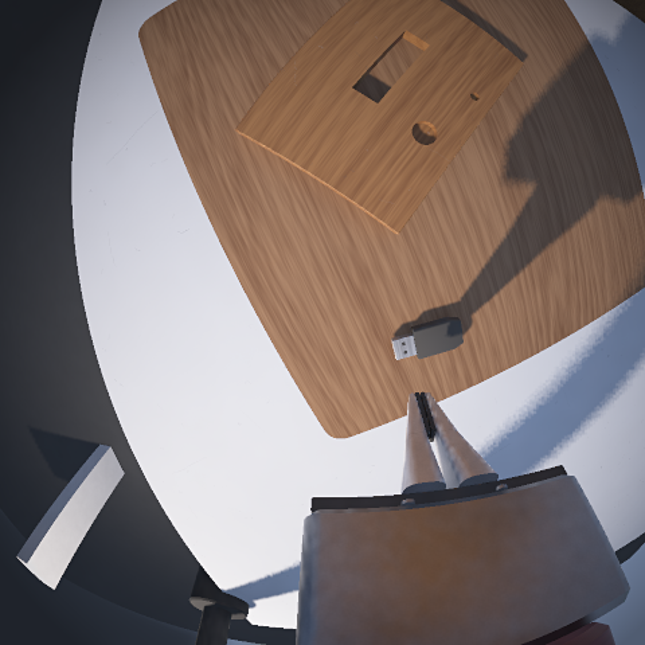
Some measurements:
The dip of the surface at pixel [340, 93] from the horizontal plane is 0 degrees.
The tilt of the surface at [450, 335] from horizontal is 2 degrees.
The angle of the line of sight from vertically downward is 19 degrees.
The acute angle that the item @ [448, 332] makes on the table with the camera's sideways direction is 17 degrees.
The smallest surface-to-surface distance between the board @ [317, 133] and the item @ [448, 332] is 0.05 metres.
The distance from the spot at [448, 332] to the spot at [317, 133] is 0.12 metres.
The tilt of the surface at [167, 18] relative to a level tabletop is 0 degrees.
